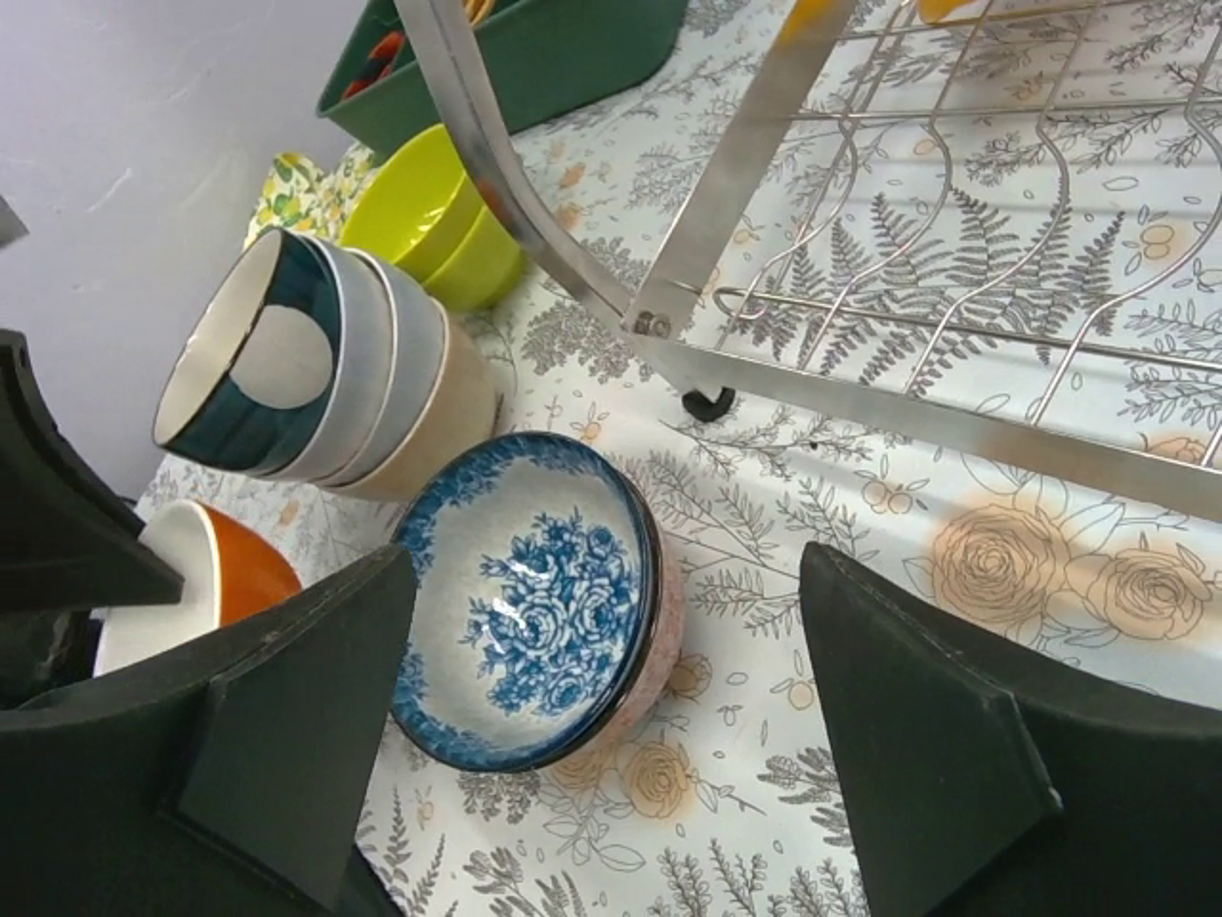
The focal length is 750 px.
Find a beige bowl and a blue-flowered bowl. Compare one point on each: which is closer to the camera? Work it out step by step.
Beige bowl: at (455, 421), depth ≈ 37.5 cm
Blue-flowered bowl: at (527, 539), depth ≈ 31.2 cm
Compare the depths: 31.2 < 37.5
Answer: blue-flowered bowl
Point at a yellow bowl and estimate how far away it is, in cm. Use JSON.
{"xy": [482, 272], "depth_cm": 43.0}
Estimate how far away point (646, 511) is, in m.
0.25
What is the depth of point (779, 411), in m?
0.31
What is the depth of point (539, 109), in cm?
51.7
